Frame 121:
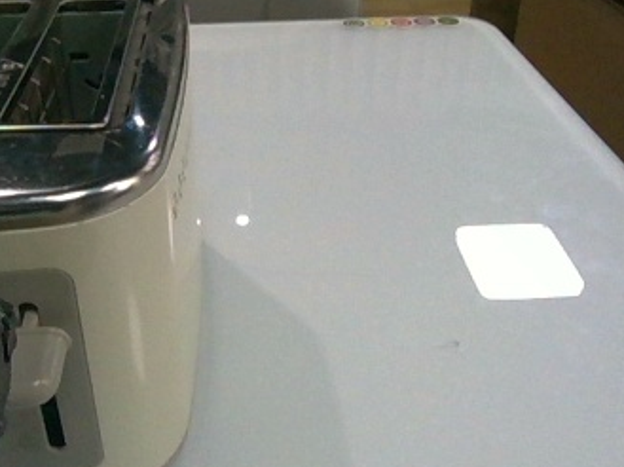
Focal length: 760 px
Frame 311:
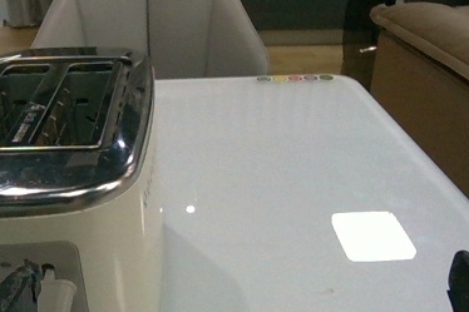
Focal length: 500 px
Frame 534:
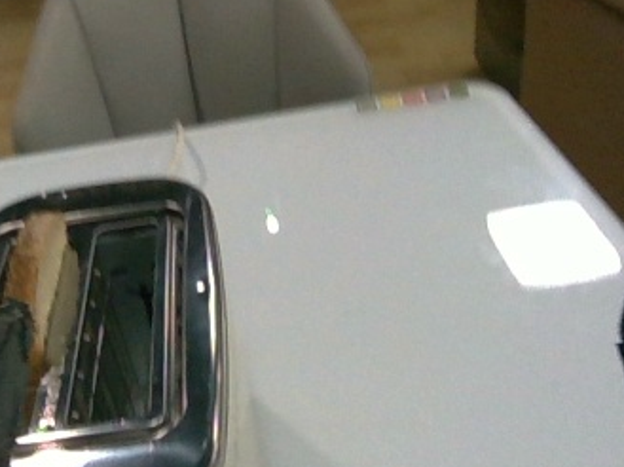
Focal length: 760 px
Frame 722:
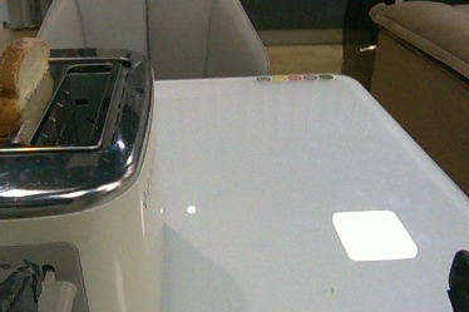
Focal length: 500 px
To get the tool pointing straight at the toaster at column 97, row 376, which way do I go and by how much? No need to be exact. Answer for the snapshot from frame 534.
Translate 3 inches to the left and 9 inches down.
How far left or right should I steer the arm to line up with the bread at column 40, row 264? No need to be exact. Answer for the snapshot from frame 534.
4 inches to the left.
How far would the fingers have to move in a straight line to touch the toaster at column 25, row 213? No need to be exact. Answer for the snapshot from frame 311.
Estimated at 7 inches.
